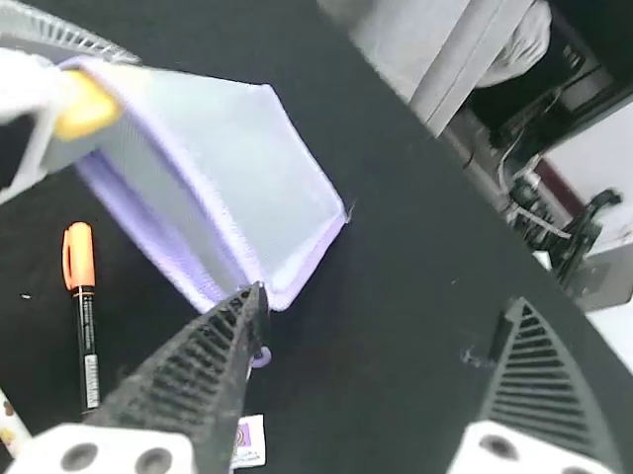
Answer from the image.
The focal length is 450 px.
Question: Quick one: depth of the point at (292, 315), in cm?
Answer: Roughly 30.7 cm

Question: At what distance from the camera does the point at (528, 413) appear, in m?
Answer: Roughly 0.083 m

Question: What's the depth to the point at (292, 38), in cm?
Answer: Roughly 39.6 cm

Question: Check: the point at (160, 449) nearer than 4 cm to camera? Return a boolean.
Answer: False

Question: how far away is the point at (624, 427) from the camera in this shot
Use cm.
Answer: Roughly 37.0 cm

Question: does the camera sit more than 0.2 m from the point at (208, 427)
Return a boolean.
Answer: False

